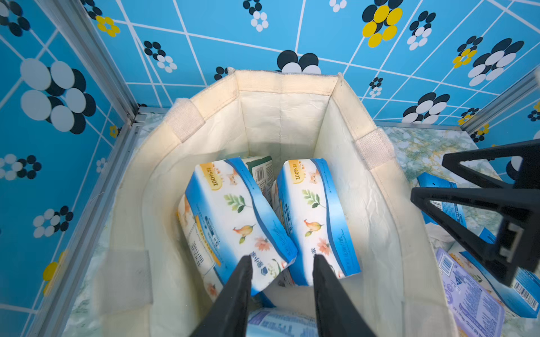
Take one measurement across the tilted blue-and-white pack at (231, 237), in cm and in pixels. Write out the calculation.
True size: about 12.8 cm
Edge pixels: (192, 175), (263, 289)
Size in the image = sqrt((263 - 192)^2 + (289 - 175)^2) = 134 px
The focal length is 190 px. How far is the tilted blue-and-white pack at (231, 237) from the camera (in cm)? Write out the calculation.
Distance = focal length * true size / size in the image = 190 * 12.8 / 134 = 18.1 cm
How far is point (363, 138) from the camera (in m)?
0.23
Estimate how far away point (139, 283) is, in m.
0.14
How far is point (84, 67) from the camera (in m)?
0.41
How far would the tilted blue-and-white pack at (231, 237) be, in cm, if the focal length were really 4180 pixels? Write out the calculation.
Distance = focal length * true size / size in the image = 4180 * 12.8 / 134 = 399.3 cm
